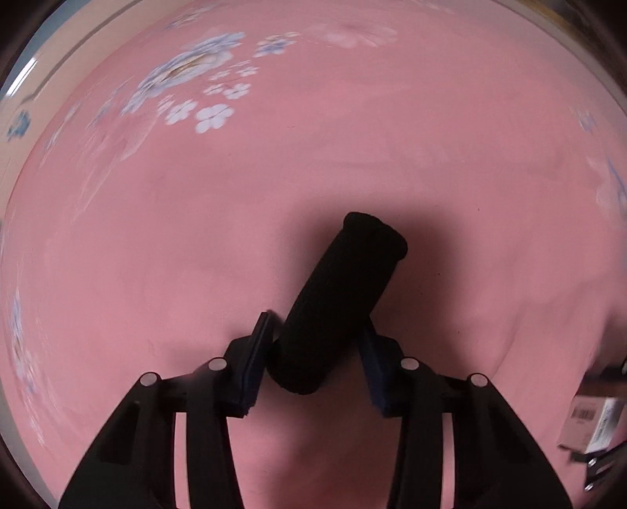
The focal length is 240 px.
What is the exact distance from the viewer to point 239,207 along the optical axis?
0.440 feet

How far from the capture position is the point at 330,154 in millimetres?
138

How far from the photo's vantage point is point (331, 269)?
9.5cm

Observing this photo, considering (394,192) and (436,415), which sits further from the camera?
(394,192)

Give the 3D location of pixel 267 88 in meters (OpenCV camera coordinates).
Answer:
(-0.042, -0.149, 0.166)

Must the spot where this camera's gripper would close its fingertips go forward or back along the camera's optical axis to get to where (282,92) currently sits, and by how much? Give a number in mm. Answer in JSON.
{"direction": "forward", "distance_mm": 32}

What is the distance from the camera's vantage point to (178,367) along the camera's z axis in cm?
11.1

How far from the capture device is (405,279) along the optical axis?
0.373 ft

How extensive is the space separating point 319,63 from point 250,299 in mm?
218

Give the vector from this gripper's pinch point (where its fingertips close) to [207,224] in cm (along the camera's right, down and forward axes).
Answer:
(-6.5, -5.7, 0.3)

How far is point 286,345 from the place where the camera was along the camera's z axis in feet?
0.318

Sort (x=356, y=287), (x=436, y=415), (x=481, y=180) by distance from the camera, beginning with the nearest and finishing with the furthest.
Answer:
(x=436, y=415) → (x=356, y=287) → (x=481, y=180)

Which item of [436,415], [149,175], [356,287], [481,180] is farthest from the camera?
[149,175]

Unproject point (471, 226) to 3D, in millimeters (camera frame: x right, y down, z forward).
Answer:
(89, -20, 117)

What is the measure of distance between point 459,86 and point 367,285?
215 mm

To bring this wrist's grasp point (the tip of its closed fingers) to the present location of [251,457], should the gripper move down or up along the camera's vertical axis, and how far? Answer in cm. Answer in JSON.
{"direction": "down", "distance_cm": 7.1}

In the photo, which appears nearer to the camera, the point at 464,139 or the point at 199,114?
the point at 464,139

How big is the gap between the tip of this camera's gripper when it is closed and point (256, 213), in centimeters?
7.0

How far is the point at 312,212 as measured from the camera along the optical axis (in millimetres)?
128

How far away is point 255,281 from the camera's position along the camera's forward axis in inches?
4.76

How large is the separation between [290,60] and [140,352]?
0.930ft

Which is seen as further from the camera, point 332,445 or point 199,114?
point 199,114

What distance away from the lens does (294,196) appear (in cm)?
13.2

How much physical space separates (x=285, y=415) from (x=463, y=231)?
136mm

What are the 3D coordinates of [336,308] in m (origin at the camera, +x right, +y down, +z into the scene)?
(0.008, 0.019, 0.093)

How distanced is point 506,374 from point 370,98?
20.9 cm

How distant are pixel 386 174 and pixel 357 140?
32 mm
